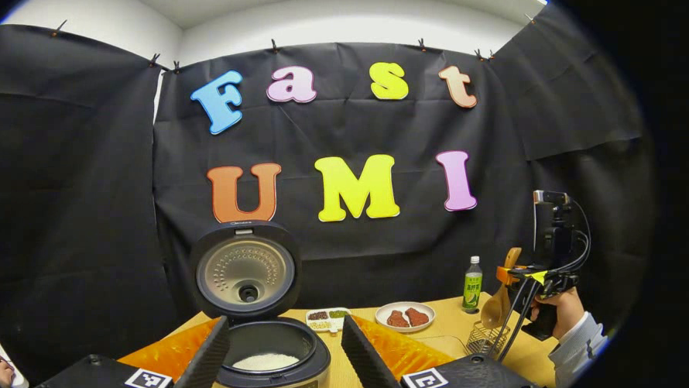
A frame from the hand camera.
### Need the farther of the small divided tray seen at (326, 318) and the rice cooker seen at (272, 377) from the camera.
The small divided tray.

### Need the farther of point (267, 138) and the green bottle seen at (471, 286) from the camera.
Point (267, 138).

### Need the farther of point (303, 339) and point (215, 188) from the camera.
Point (215, 188).

### Could you estimate how far point (180, 105) is from the camera?
95.8 cm.

### How far do you reckon the green bottle seen at (471, 286) is from the small divided tray seen at (326, 318)?
51.0 cm.

### For this image, determine the depth of point (270, 207).
100.1 cm.

